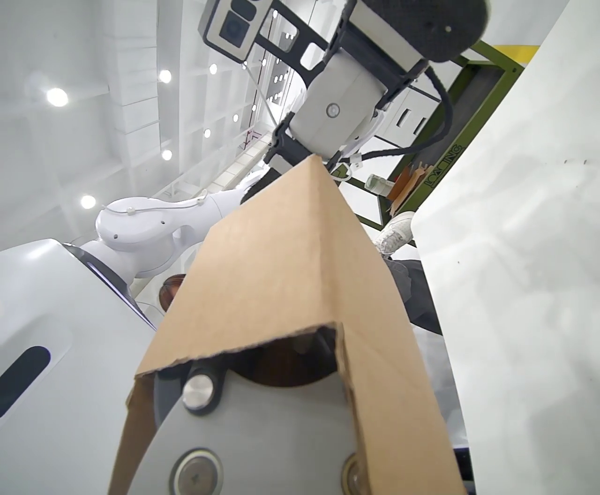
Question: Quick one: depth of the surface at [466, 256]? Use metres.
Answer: approximately 0.318 metres

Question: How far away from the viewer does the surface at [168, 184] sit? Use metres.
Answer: approximately 4.465 metres

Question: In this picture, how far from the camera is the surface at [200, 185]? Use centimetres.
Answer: approximately 507.0 centimetres

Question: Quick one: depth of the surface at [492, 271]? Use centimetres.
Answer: approximately 26.8 centimetres

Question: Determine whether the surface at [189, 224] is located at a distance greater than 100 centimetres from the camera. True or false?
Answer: false

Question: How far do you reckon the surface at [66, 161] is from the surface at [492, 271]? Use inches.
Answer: approximately 184.3 inches

